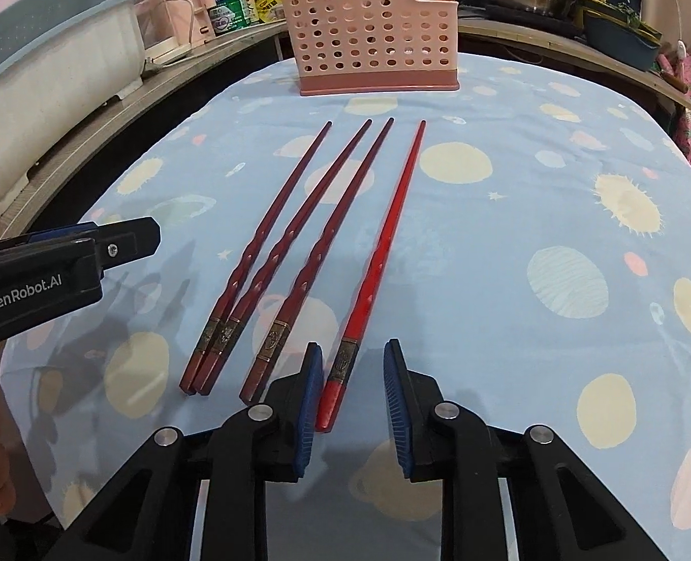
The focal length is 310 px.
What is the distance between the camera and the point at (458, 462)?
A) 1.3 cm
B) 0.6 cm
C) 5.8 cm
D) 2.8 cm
C)
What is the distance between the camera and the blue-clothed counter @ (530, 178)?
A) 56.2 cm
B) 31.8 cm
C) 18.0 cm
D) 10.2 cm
C)
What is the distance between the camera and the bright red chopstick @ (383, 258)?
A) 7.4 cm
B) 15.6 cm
B)
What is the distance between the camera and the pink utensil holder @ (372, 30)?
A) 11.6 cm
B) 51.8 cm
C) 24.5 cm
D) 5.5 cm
C)
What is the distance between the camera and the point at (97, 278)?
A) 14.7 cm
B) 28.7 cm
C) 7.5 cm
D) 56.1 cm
C)
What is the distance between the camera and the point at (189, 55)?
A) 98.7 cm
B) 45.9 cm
B)
